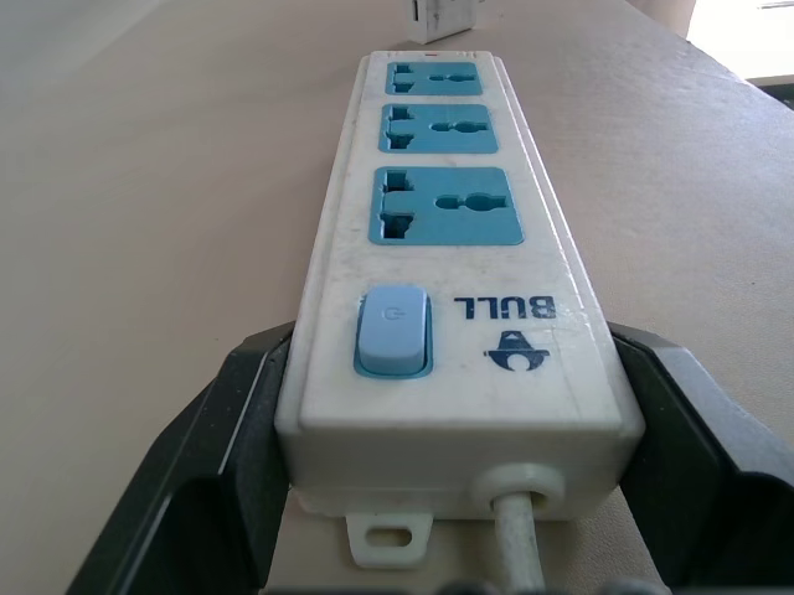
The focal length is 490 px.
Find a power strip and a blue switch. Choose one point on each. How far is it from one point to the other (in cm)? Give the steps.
Power strip: at (455, 383), depth ≈ 7.6 cm
Blue switch: at (392, 346), depth ≈ 7.6 cm
Offset in the image plane ≈ 1.1 cm
Depth offset = 7.6 - 7.6 = 0.0 cm
Distance = √(offset in the image plane² + depth offset²) = √(1.1² + 0.0²) = 1.1 cm
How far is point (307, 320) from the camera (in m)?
0.086
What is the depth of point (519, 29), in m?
0.277
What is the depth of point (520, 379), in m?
0.076
